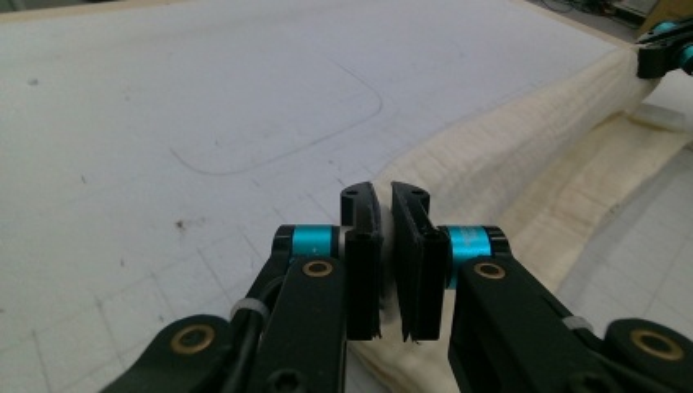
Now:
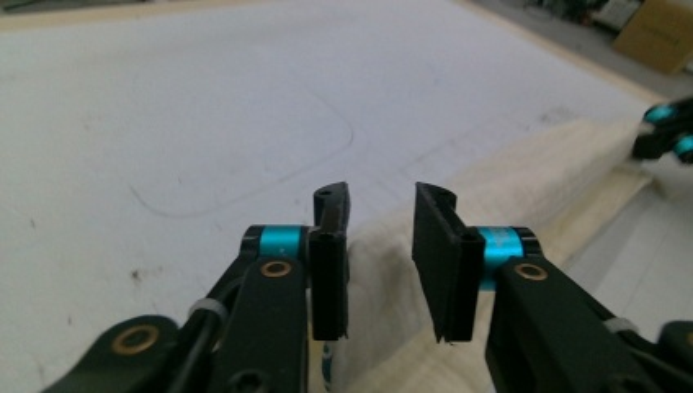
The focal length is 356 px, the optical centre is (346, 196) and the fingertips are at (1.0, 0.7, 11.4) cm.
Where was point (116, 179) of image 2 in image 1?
[157, 142]
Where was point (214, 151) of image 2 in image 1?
[248, 118]
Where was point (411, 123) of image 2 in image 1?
[438, 92]
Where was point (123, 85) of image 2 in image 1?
[158, 62]
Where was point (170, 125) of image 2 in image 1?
[205, 95]
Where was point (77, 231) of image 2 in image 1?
[124, 187]
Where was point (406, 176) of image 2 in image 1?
[436, 139]
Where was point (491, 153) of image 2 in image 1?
[520, 117]
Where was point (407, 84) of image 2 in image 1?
[432, 57]
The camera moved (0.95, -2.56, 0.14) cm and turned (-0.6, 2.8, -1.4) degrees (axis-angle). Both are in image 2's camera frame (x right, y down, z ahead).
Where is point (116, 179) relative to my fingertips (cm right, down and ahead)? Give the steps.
In image 1: (157, 142)
Lens distortion: small
With the camera's turn undone = (157, 142) rotated by (0.6, -2.8, 1.4) degrees = (135, 132)
Shift in y = 132 - 179 = -47 px
Pixels from centre = 132 - 196 = -64 px
Depth = (focal length * move down - pixels from centre * move ahead) / shift = (356 * (-2.56) - (-64) * 0.14) / (-47) = (-911.36 - (-8.96)) / (-47) = -902.4 / (-47) = 19.2 cm
Right of the camera = (x - centre x) * depth / focal length = (116 - 346) * 19.2 / 356 = -12.4 cm
Down from the camera = (y - centre y) * depth / focal length = (179 - 196) * 19.2 / 356 = -0.9 cm
From the fingertips = (right, down, depth) - fingertips = (-12.4, -0.9, 19.2) - (1.0, 0.7, 11.4) = (-13.4, -1.6, 7.8) cm
Is that point where the fingertips would close? no
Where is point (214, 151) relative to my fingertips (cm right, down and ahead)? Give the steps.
In image 1: (248, 118)
Lens distortion: small
With the camera's turn undone = (248, 118) rotated by (0.6, -2.8, 1.4) degrees = (231, 110)
Shift in y = 110 - 151 = -41 px
Pixels from centre = 110 - 196 = -86 px
Depth = (focal length * move down - pixels from centre * move ahead) / shift = (356 * (-2.56) - (-86) * 0.14) / (-41) = (-911.36 - (-12.04)) / (-41) = -899.32 / (-41) = 21.9 cm
Right of the camera = (x - centre x) * depth / focal length = (214 - 346) * 21.9 / 356 = -8.1 cm
Down from the camera = (y - centre y) * depth / focal length = (151 - 196) * 21.9 / 356 = -2.8 cm
From the fingertips = (right, down, depth) - fingertips = (-8.1, -2.8, 21.9) - (1.0, 0.7, 11.4) = (-9.1, -3.5, 10.5) cm
Is that point where the fingertips would close? no
